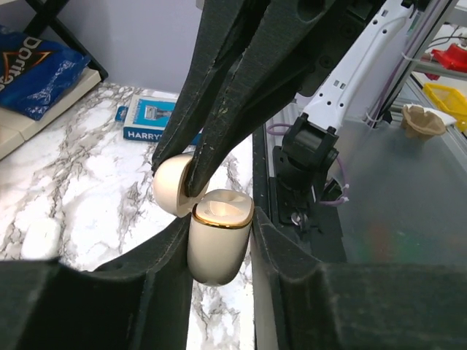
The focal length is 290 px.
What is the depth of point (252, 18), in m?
0.101
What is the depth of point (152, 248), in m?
0.091
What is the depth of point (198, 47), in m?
0.100
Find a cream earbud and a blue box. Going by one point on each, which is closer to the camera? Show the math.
Cream earbud: pixel (222, 215), depth ≈ 11.1 cm
Blue box: pixel (144, 118), depth ≈ 56.9 cm
Comparison: 11.1 < 56.9
Closer to the camera: cream earbud
